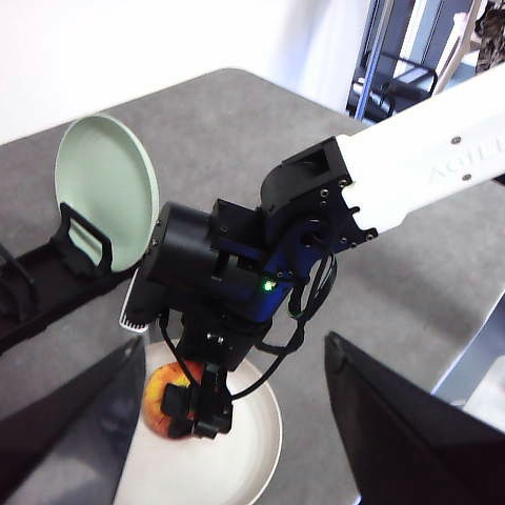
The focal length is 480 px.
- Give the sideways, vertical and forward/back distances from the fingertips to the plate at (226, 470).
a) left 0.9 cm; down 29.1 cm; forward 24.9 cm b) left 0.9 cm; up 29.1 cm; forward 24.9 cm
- a) left 0.9 cm; down 29.1 cm; forward 24.9 cm
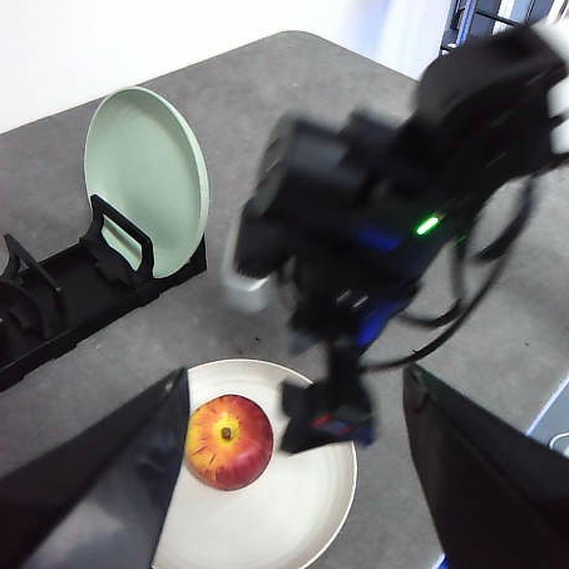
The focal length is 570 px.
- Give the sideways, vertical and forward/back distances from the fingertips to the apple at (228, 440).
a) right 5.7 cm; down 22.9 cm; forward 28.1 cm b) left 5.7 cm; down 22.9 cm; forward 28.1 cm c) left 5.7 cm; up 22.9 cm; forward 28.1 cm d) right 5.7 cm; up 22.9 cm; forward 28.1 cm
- b) left 5.7 cm; down 22.9 cm; forward 28.1 cm
